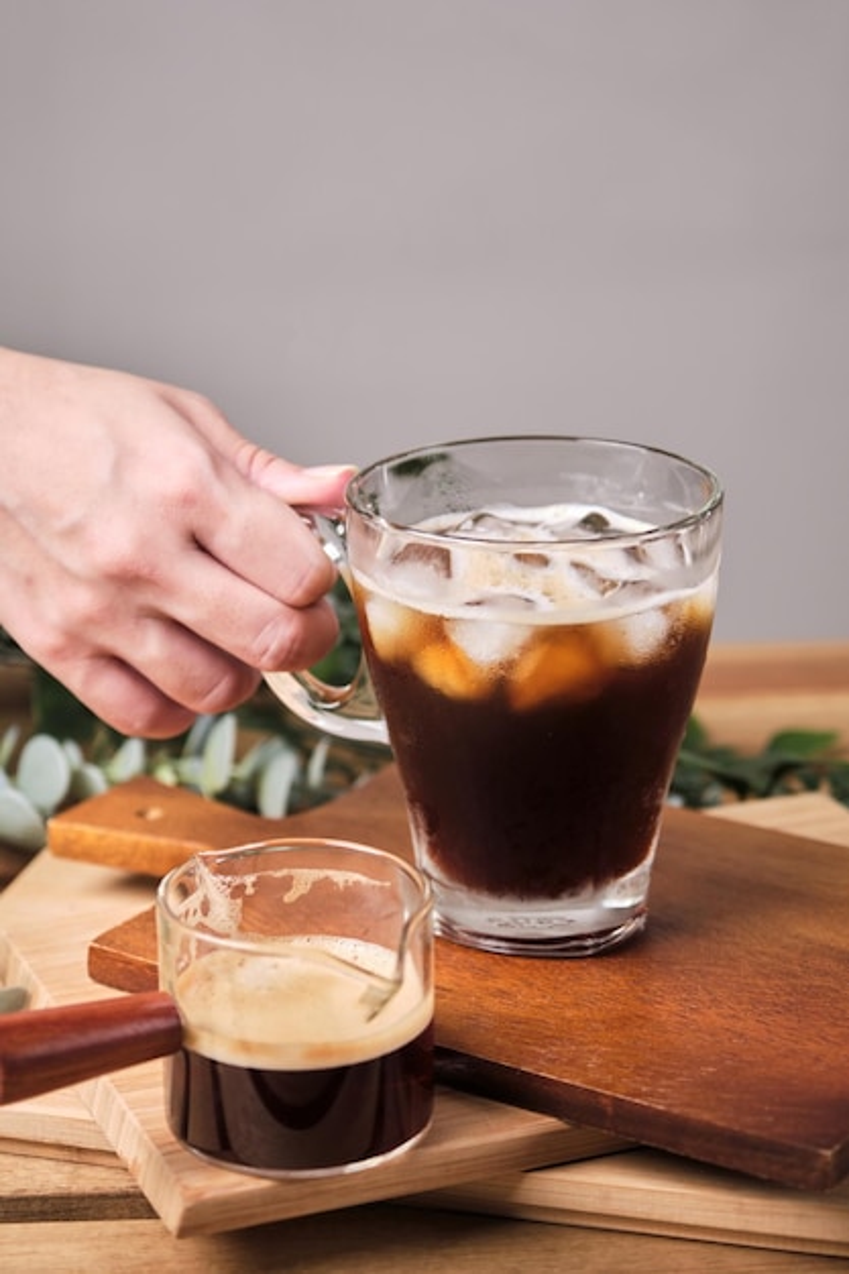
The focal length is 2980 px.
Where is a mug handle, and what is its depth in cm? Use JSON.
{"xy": [316, 692], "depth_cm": 72.9}
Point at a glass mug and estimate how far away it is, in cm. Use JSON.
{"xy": [528, 672], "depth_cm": 65.2}
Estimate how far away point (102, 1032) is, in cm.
59.6
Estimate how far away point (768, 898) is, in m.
0.724
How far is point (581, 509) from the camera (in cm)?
70.6
